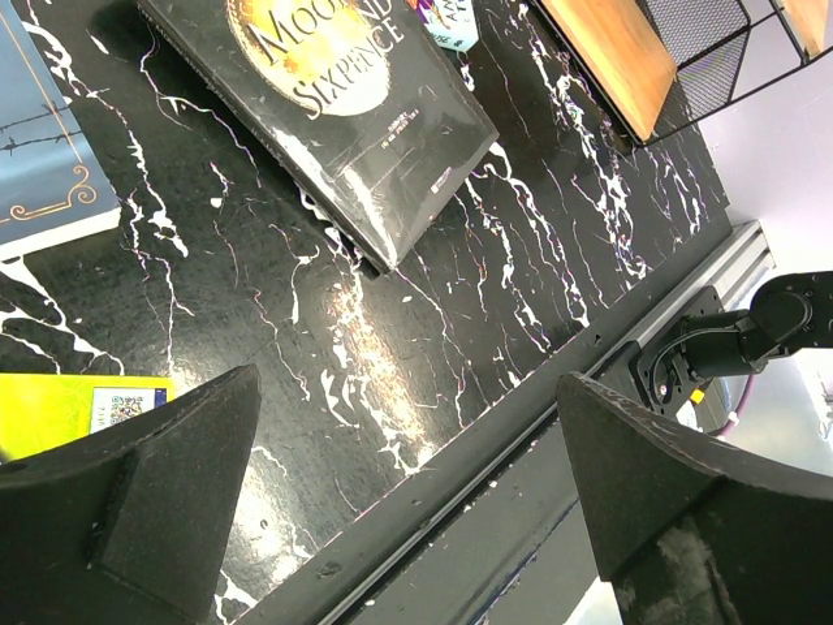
Q1. To put the pale blue book at (59,198) on the opposite side of the black book at (345,87) in the camera's view, should it be moved right or left? Return JSON.
A1. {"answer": "right"}

Q2. If the picture were reflected across its vertical centre line, is the pale blue book at (59,198) then to the right or left of the black book at (345,87)? Return JSON.
A2. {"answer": "right"}

Q3. Would the pale blue book at (59,198) have a smaller row number than the black book at (345,87) in an image array where row 0 is the top? Return JSON.
A3. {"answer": "no"}

